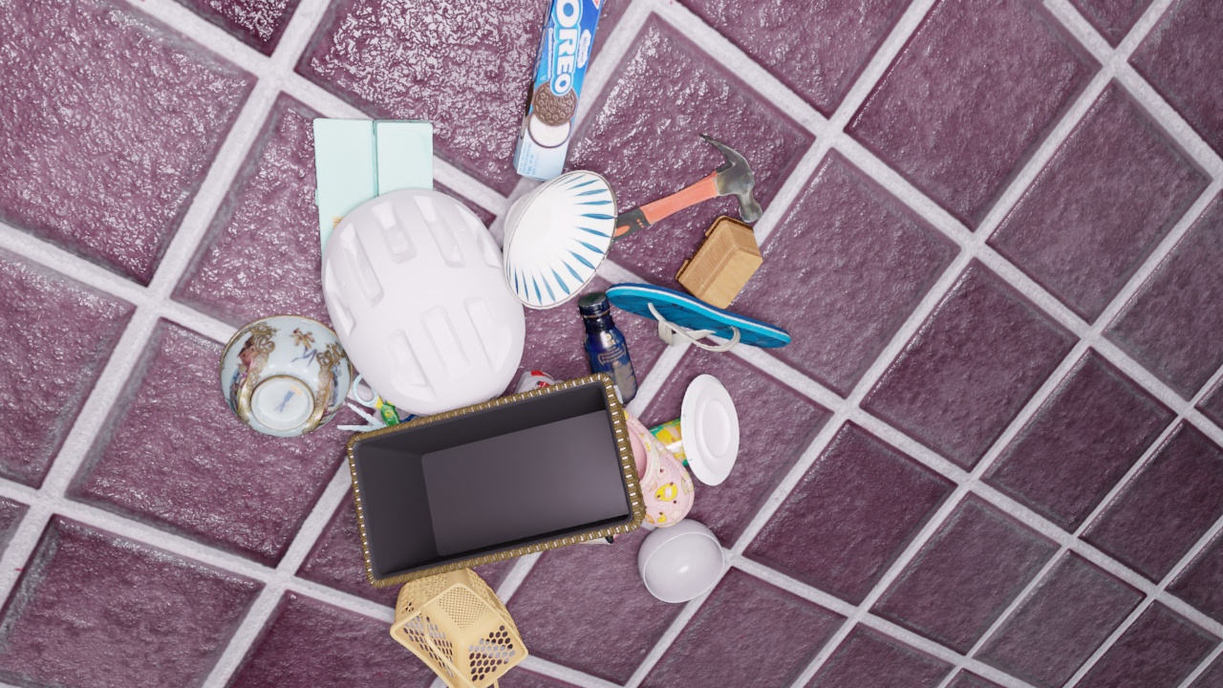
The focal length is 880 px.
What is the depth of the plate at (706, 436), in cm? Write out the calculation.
Edges: (702, 374), (715, 485)
True size ≈ 16.0 cm
Apparent size = √((715 - 702)² + (485 - 374)²) = 112 px
Depth = focal length · true size / apparent size = 880 · 16.0 / 112 = 125.7 cm
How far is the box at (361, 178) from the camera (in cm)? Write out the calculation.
Edges: (322, 118), (322, 251)
True size ≈ 15.9 cm
Apparent size = 251 - 118 = 133 px
Depth = focal length · true size / apparent size = 880 · 15.9 / 133 = 105.2 cm
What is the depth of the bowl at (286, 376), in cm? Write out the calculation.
Edges: (220, 376), (353, 376)
True size ≈ 16.3 cm
Apparent size = 353 - 220 = 133 px
Depth = focal length · true size / apparent size = 880 · 16.3 / 133 = 107.8 cm
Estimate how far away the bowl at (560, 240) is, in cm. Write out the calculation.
Edges: (560, 175), (560, 305)
True size ≈ 15.7 cm
Apparent size = 305 - 175 = 130 px
Depth = focal length · true size / apparent size = 880 · 15.7 / 130 = 106.3 cm
